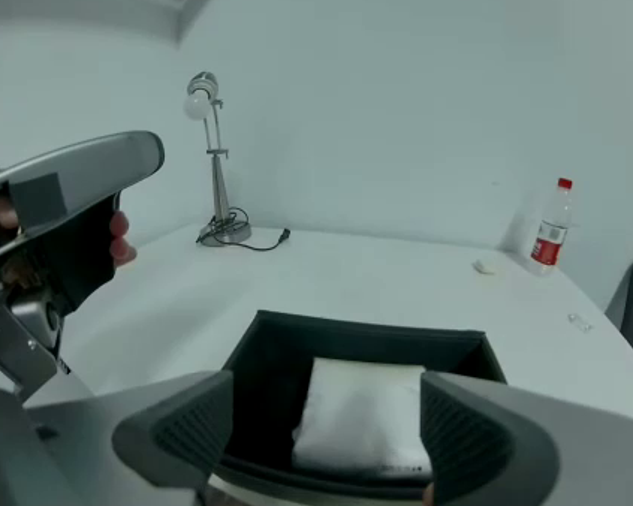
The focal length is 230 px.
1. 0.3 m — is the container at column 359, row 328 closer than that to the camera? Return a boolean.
true
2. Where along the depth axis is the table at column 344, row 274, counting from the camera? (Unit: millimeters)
Its depth is about 440 mm.
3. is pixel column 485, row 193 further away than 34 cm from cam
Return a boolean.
true
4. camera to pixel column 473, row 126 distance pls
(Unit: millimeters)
Somewhere near 435 mm.
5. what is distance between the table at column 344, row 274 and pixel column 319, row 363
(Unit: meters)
Estimated: 0.271 m.
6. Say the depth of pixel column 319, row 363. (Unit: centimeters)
Close to 18.0 cm.
